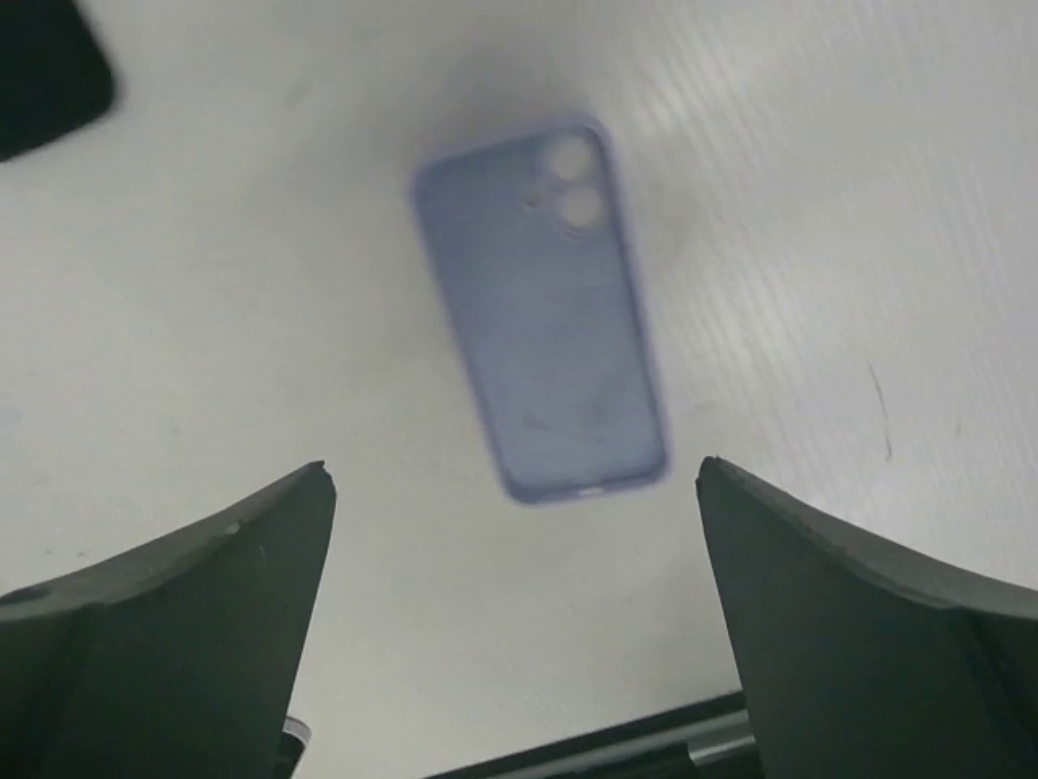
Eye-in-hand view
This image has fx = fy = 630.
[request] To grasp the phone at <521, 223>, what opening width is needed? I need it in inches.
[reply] About 2.9 inches.
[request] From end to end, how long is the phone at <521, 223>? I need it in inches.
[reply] About 6.0 inches.
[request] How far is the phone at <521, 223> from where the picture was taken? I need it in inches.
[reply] About 9.1 inches.
